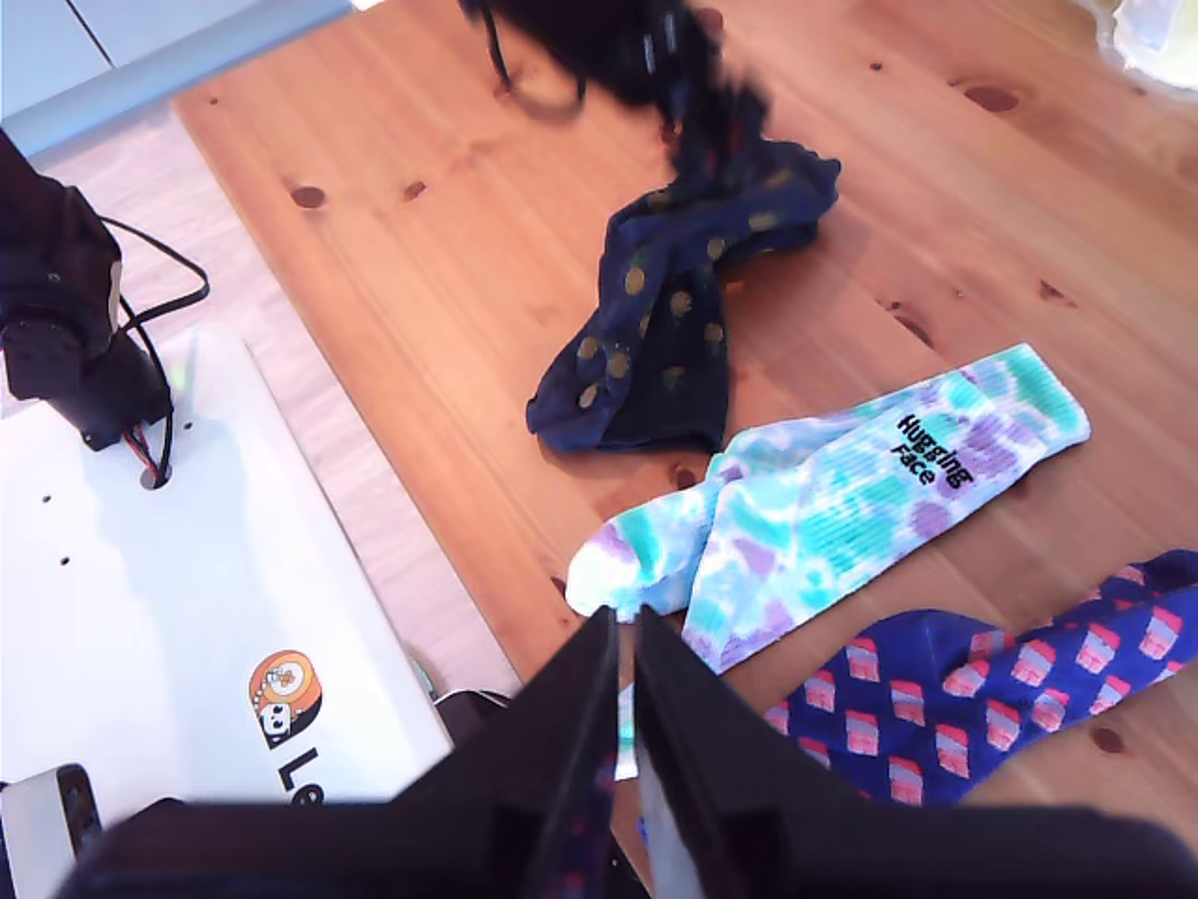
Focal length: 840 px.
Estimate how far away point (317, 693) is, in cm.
44.1
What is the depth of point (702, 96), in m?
0.41
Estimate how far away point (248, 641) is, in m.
0.46
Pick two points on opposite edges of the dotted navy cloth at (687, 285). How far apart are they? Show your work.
Actual size ≈ 18.8 cm
Edge pixels: (612, 448), (757, 137)
Size in the image = √((757 - 612)² + (448 - 137)²) = 343 px
